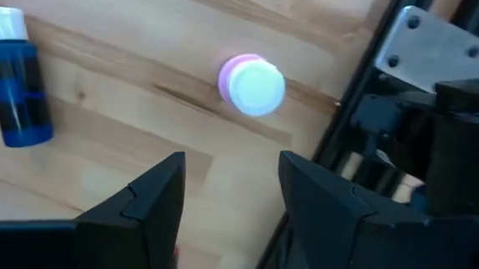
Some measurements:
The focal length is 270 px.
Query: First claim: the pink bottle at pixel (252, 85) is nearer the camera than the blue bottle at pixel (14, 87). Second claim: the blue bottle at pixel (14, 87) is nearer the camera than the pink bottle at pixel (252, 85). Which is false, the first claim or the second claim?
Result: the second claim
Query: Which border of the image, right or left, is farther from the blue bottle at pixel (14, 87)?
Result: right
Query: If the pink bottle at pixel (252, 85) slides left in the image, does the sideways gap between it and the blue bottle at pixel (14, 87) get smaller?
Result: yes
